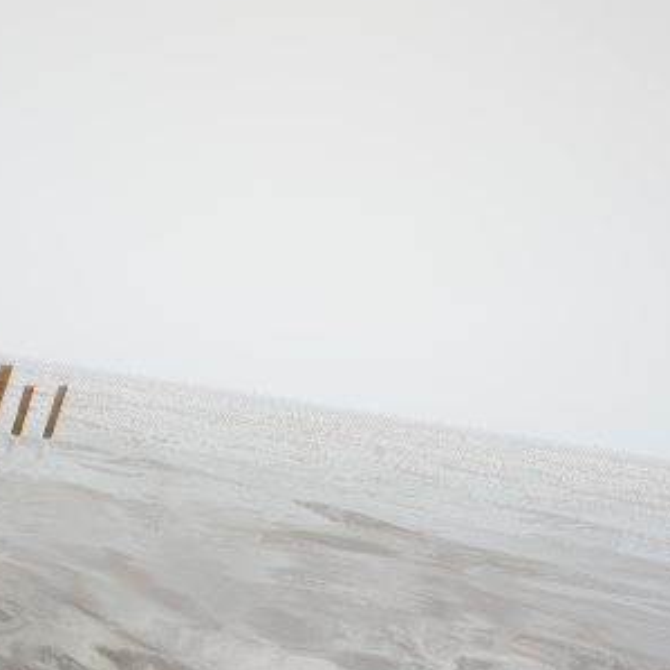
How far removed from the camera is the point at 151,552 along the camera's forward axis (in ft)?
37.1

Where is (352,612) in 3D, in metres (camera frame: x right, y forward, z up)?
(0.26, 9.73, -3.51)

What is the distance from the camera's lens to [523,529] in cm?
2046

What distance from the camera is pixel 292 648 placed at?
804cm

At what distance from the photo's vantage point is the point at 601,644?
32.9ft

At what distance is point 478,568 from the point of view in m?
14.0

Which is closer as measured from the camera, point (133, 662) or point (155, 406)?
point (133, 662)

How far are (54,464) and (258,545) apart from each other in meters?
8.29

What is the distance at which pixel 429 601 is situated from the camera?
35.8 ft

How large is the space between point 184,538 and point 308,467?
55.3 feet

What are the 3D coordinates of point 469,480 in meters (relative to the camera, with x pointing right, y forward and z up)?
(6.60, 35.52, -6.84)

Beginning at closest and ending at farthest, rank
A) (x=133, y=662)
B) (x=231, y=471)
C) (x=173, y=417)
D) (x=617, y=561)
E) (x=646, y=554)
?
(x=133, y=662) < (x=617, y=561) < (x=646, y=554) < (x=231, y=471) < (x=173, y=417)

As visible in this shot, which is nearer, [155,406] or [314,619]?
[314,619]

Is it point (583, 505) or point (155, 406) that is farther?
point (155, 406)

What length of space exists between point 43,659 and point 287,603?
11.6 ft

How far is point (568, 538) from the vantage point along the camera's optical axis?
2004 centimetres

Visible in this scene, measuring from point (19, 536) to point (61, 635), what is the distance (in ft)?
13.4

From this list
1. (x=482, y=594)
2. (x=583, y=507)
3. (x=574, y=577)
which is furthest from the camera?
(x=583, y=507)

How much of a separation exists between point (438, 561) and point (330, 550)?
6.96 feet

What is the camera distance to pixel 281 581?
10.8 metres

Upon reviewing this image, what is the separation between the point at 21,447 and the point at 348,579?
13.6m

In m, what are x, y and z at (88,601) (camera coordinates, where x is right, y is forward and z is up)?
(-2.73, 8.57, -2.92)

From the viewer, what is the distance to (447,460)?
50942 millimetres
